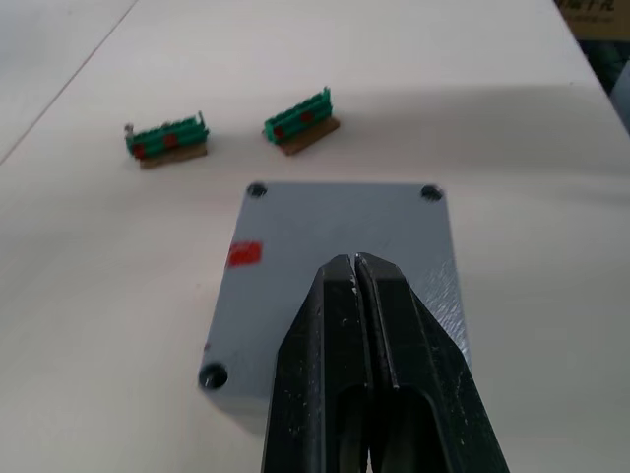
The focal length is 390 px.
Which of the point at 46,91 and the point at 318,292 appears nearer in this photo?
the point at 318,292

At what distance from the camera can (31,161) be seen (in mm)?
246

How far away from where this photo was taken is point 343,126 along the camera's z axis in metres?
0.251

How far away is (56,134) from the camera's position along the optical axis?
0.262m

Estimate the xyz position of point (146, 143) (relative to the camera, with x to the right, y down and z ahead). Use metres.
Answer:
(-0.103, -0.056, 0.230)

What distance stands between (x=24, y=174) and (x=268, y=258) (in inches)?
8.29

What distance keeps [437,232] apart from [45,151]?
10.23 inches

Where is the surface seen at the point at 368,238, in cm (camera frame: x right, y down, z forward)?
(1.7, 0.1, 12.4)

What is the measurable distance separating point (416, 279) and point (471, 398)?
5.5 centimetres

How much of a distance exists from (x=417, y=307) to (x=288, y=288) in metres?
0.051

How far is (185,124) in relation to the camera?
23.7 cm

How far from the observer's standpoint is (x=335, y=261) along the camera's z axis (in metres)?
0.101

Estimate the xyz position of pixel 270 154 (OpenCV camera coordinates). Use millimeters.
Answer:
(-29, -51, 238)

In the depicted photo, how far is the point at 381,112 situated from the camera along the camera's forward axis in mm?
257

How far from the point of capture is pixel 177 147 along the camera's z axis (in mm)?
241

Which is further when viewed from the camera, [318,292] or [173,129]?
[173,129]

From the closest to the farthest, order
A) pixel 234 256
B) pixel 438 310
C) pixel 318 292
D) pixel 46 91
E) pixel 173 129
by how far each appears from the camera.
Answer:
pixel 318 292 → pixel 438 310 → pixel 234 256 → pixel 173 129 → pixel 46 91

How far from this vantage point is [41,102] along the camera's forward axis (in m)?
0.286

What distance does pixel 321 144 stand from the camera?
0.242 metres

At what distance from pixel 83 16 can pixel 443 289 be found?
1.440ft

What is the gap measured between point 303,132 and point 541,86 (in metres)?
0.172

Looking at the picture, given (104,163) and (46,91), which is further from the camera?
(46,91)

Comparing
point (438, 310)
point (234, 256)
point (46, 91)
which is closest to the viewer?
point (438, 310)
